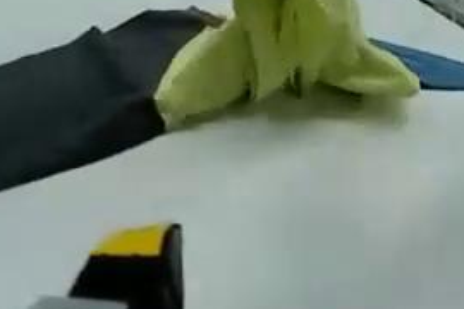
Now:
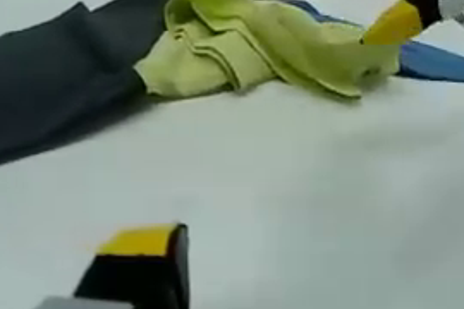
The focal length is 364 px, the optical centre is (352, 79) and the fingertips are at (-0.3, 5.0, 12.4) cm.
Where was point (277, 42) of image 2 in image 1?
[288, 53]
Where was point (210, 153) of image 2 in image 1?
[224, 167]
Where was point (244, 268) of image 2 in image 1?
[252, 277]
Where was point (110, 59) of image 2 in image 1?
[125, 80]
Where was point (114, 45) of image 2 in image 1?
[128, 66]
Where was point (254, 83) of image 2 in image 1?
[265, 96]
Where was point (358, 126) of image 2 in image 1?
[367, 139]
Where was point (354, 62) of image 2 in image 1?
[362, 72]
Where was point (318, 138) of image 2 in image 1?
[329, 152]
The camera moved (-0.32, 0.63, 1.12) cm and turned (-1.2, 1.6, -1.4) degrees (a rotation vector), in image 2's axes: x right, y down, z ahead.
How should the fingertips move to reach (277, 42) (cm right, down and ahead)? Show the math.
Same point in image 1: (288, 53)
Lens distortion: small
Without the rotation = (288, 53) rotated by (1.2, -1.6, 1.4) degrees = (278, 43)
Parallax in x = 278 − 277 = 1 px, too small to triangulate
Depth by eye ≈ 32.8 cm
Right of the camera ≈ -6.9 cm
Down from the camera ≈ -3.4 cm
From the fingertips = (right, down, depth) − fingertips = (-6.9, -3.4, 32.8) − (-0.3, 5.0, 12.4) = (-6.6, -8.4, 20.4) cm
If I closed now, would that point be between the fingertips? no
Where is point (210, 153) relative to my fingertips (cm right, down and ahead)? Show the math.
Same point in image 1: (224, 167)
Lens distortion: too large to triangulate
Depth by eye ≈ 21.5 cm
Right of the camera ≈ -9.0 cm
Down from the camera ≈ 4.7 cm
From the fingertips = (right, down, depth) − fingertips = (-9.0, 4.7, 21.5) − (-0.3, 5.0, 12.4) = (-8.7, -0.3, 9.1) cm
If I closed now, would that point be between the fingertips? no
